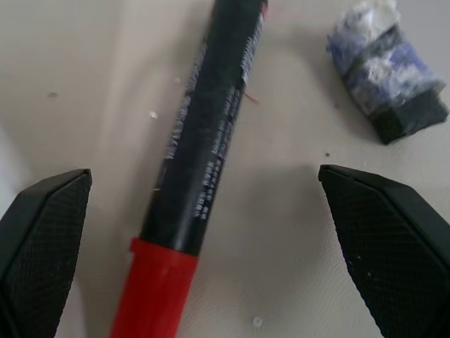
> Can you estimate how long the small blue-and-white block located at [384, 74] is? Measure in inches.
~1.7 in
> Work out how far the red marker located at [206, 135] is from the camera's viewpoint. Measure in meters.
~0.096 m
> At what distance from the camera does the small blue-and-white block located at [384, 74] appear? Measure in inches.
~3.8 in
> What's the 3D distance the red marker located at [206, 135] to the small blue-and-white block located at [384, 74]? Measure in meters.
~0.056 m
